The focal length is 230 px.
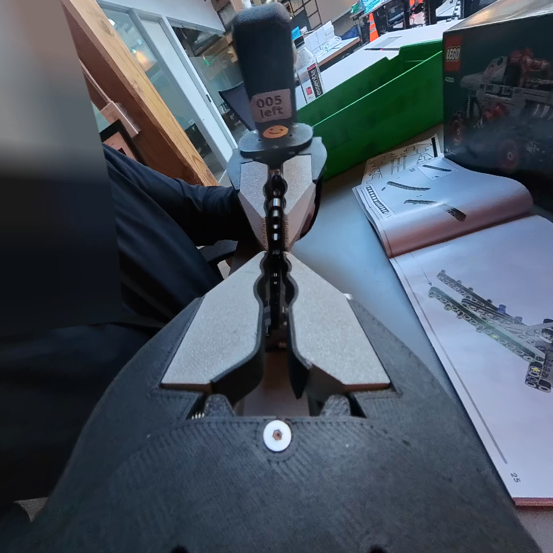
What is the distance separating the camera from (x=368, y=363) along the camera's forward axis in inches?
2.75

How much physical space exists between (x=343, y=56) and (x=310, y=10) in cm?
355.6

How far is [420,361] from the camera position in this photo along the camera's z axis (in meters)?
0.071

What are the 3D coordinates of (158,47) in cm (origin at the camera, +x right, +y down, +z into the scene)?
(-181.2, -351.1, 355.6)

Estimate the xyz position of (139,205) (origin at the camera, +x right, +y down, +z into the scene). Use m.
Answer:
(-0.217, -0.113, 0.368)

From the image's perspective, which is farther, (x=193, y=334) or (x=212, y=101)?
(x=212, y=101)

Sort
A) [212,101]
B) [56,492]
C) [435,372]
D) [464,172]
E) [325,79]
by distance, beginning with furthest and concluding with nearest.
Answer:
[212,101] > [325,79] > [464,172] > [435,372] > [56,492]

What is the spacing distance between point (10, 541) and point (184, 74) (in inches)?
219.47

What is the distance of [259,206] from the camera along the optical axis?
0.177 metres

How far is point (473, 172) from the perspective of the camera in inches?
10.96

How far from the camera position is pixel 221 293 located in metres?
0.098

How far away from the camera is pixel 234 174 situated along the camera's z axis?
0.208 m

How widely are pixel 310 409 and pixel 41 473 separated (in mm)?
253

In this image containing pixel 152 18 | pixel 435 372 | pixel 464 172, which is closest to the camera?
pixel 435 372

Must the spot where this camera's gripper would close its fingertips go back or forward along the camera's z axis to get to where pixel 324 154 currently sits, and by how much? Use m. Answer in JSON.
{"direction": "forward", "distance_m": 0.052}

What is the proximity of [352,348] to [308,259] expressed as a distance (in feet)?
0.845

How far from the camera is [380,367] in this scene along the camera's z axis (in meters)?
0.069

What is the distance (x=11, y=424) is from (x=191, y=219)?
360mm

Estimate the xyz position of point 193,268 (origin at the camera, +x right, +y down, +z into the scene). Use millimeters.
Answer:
(-143, -15, 402)

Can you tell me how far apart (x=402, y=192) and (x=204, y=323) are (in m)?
0.333

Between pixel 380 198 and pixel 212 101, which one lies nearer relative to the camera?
pixel 380 198

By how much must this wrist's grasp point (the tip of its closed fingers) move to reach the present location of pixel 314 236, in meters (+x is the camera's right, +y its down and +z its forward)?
(0.059, -0.047, 0.204)

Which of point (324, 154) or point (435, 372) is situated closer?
point (435, 372)

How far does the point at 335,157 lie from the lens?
43.1 cm

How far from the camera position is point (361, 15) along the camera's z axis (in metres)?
4.141

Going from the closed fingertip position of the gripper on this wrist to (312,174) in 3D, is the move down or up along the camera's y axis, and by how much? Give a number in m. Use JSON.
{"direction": "up", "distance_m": 0.070}

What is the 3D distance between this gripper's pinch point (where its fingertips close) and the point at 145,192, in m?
0.354
